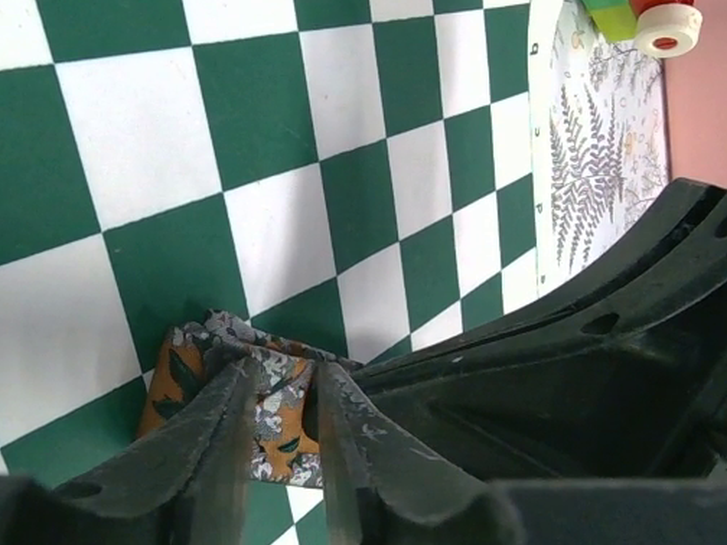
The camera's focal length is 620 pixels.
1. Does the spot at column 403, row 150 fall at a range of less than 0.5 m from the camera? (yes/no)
yes
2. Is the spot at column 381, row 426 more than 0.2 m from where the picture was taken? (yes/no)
no
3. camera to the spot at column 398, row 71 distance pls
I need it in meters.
0.219
